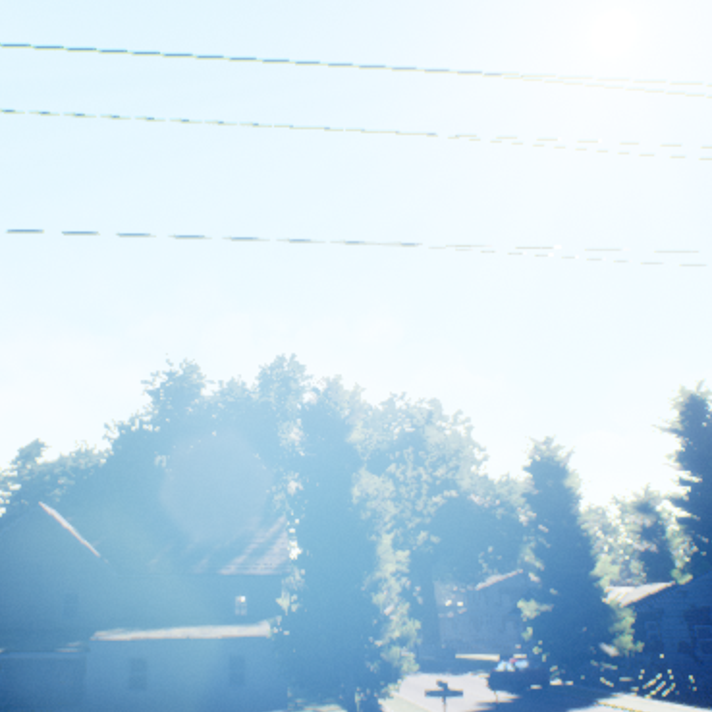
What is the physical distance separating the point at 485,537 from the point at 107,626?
49.4 metres

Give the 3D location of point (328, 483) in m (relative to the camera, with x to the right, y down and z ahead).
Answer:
(-1.47, 6.63, 30.49)

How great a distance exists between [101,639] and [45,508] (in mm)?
10187

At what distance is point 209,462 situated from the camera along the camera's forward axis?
49999 mm

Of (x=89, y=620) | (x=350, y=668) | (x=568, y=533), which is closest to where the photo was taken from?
(x=350, y=668)

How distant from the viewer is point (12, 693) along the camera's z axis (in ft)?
106

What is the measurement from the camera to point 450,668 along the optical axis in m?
53.1

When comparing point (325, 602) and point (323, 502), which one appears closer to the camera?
point (325, 602)

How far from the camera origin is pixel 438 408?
7482 cm

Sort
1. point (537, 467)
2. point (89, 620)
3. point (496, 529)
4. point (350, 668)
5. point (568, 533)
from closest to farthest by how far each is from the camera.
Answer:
1. point (350, 668)
2. point (89, 620)
3. point (568, 533)
4. point (537, 467)
5. point (496, 529)

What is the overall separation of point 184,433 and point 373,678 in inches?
1363

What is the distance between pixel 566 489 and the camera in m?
42.7

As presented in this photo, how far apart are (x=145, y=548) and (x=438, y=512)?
1588 inches

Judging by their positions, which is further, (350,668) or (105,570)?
(105,570)

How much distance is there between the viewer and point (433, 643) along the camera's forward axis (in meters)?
74.0

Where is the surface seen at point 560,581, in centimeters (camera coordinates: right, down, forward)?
(1303, 1498, 4044)

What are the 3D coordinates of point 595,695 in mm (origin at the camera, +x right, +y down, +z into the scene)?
(12600, 18400, 33124)

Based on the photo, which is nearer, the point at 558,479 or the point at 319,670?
the point at 319,670

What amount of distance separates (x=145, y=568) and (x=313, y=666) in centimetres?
1506

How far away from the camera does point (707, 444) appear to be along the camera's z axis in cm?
6226

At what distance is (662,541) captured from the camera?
69.8 m

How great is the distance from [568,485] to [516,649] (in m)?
46.3

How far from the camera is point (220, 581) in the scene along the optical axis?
120 ft
